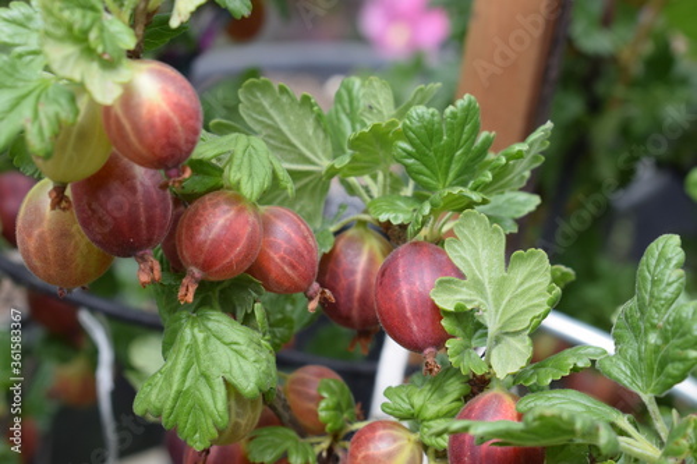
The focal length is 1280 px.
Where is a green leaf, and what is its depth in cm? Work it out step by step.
Pixel: (542, 429)
Endpoints: (437, 431), (615, 432)
Size in the image = √((615 - 437)² + (432 - 431)²) = 178 px
Real size ≈ 3.2 cm
Depth = focal length · real size / size in the image = 1280 · 3.2 / 178 = 23.0 cm
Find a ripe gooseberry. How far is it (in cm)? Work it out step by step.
Pixel: (124, 212)
Endpoints: (102, 167), (159, 279)
Size in the image = √((159 - 102)² + (279 - 167)²) = 126 px
Real size ≈ 2.5 cm
Depth = focal length · real size / size in the image = 1280 · 2.5 / 126 = 25.4 cm
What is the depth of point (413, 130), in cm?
27.8
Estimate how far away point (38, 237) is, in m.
0.267
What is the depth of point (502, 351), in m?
0.268
